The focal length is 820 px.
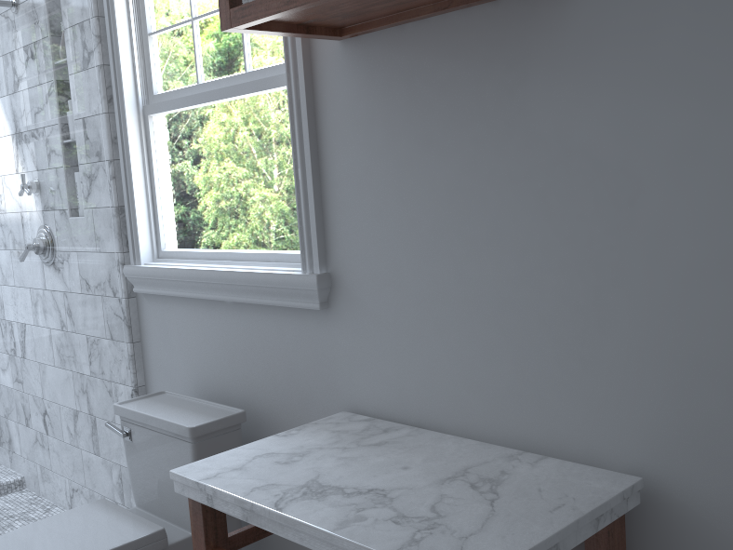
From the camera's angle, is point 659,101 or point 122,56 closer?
point 659,101

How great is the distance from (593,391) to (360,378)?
0.66 metres

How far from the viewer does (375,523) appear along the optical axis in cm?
146

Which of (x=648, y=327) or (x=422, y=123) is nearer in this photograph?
(x=648, y=327)

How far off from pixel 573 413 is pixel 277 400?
98 cm

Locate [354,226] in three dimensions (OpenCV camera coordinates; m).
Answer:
(-0.03, -0.12, 2.08)

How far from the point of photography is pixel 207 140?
14145 millimetres

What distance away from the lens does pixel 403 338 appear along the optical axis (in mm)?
2012

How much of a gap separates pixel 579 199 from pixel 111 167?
178 cm

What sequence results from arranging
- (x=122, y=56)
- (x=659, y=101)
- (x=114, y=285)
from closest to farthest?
(x=659, y=101) → (x=122, y=56) → (x=114, y=285)

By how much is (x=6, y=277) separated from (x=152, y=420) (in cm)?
374

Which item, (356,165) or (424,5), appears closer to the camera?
(424,5)

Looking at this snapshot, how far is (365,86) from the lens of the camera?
1986mm

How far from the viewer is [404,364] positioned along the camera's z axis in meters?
2.02

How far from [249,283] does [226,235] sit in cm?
1190

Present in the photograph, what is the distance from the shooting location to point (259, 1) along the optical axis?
5.49ft

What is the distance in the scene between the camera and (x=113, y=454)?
5234 mm

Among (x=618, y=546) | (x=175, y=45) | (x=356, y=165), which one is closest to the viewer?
(x=618, y=546)

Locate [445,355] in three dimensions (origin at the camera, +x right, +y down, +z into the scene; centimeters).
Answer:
(18, 19, 192)

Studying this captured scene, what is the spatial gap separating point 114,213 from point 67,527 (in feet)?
3.56

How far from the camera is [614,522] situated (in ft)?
5.18

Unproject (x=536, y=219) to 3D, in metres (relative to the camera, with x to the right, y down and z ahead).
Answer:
(0.35, -0.11, 1.70)

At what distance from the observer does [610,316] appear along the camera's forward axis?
1617mm
